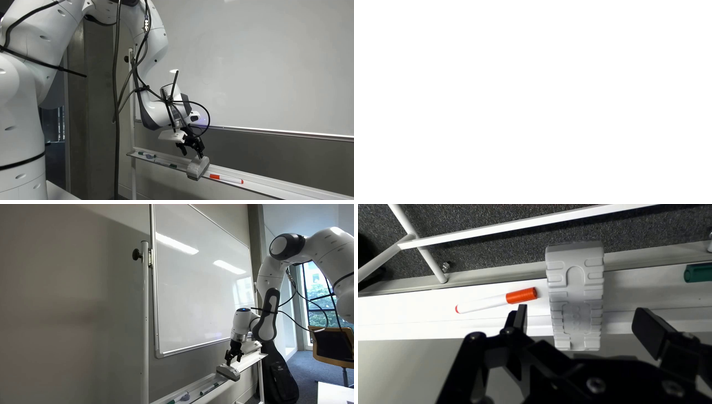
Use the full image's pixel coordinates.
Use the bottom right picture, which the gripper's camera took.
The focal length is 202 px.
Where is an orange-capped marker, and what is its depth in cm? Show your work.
Pixel: (496, 300)
Opposite edges: (455, 310), (537, 292)
Apparent span = sqrt((537 - 455)^2 + (310 - 292)^2) = 84 px
True span: about 12.7 cm
Distance = focal length * true span / apparent span = 202 * 12.7 / 84 = 30.5 cm
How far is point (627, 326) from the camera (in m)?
0.274
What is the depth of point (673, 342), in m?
0.110
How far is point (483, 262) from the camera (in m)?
1.134
